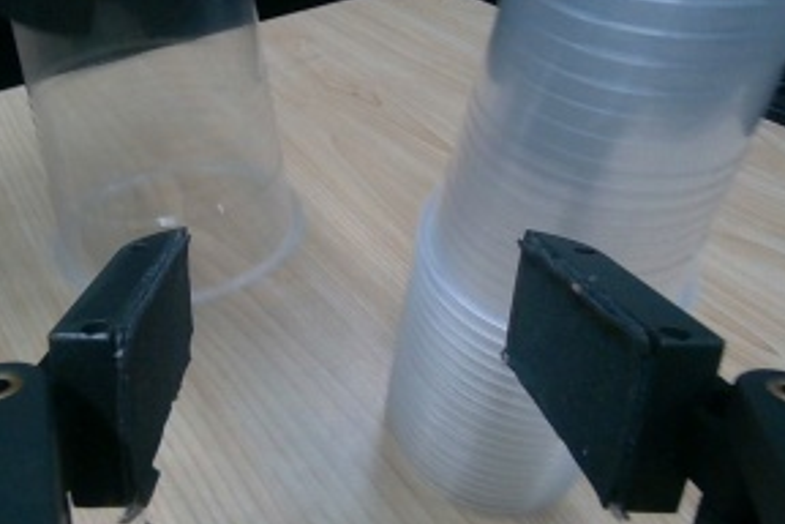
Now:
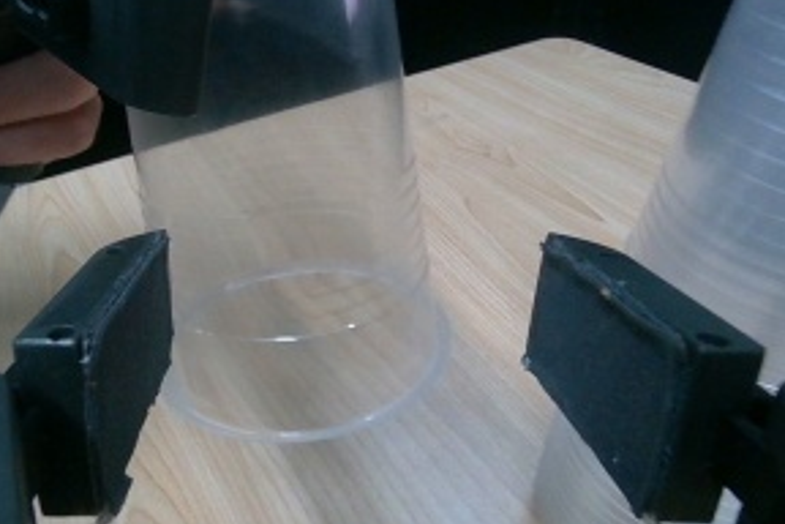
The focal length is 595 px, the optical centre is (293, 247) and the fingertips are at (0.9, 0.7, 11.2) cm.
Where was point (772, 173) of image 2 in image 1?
[561, 84]
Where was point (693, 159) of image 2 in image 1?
[497, 78]
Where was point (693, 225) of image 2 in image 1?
[497, 139]
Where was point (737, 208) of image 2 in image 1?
[531, 120]
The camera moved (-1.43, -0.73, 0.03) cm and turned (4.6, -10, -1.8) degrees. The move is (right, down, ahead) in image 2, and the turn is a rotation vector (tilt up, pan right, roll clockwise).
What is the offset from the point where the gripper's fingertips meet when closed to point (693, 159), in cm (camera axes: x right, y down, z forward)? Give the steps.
In image 1: (497, 78)
Lens distortion: small
Corrected for the turn = (497, 78) rotated by (-4.6, 10, 1.8) degrees = (621, 126)
Shift in x = 621 - 693 = -72 px
Pixels from centre = 621 - 293 = 328 px
Depth = (focal length · move right - pixels from centre · move ahead) / shift = (595 · (-1.43) - 328 · 0.03) / (-72) = (-850.85 - 9.84) / (-72) = -860.69 / (-72) = 12.0 cm
Right of the camera = (x - centre x) · depth / focal length = (693 - 293) · 12.0 / 595 = 8.1 cm
Down from the camera = (y - centre y) · depth / focal length = (159 - 247) · 12.0 / 595 = -1.8 cm
Offset = (right, down, depth) - fingertips = (8.1, -1.8, 12.0) - (0.9, 0.7, 11.2) = (7.2, -2.5, 0.8) cm
Between the fingers? no
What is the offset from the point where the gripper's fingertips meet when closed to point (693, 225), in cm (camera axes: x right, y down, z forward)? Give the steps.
In image 1: (497, 139)
Lens distortion: small
Corrected for the turn = (497, 139) rotated by (-4.6, 10, 1.8) degrees = (621, 190)
Shift in x = 621 - 693 = -72 px
Pixels from centre = 621 - 293 = 328 px
Depth = (focal length · move right - pixels from centre · move ahead) / shift = (595 · (-1.43) - 328 · 0.03) / (-72) = (-850.85 - 9.84) / (-72) = -860.69 / (-72) = 12.0 cm
Right of the camera = (x - centre x) · depth / focal length = (693 - 293) · 12.0 / 595 = 8.1 cm
Down from the camera = (y - centre y) · depth / focal length = (225 - 247) · 12.0 / 595 = -0.4 cm
Offset = (right, down, depth) - fingertips = (8.1, -0.4, 12.0) - (0.9, 0.7, 11.2) = (7.2, -1.1, 0.8) cm
Between the fingers? no
